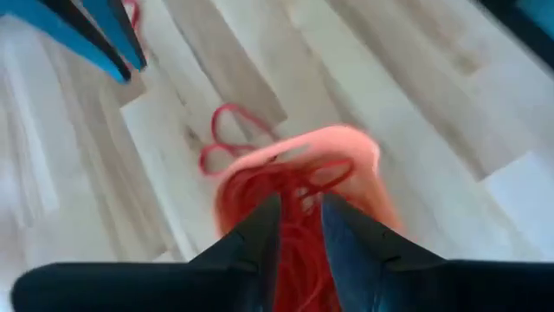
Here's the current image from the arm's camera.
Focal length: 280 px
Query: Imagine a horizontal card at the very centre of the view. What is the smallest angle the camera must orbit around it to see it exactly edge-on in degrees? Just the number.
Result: 72
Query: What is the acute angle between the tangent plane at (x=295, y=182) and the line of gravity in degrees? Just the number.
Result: 80
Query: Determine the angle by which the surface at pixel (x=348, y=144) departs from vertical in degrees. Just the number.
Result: 86
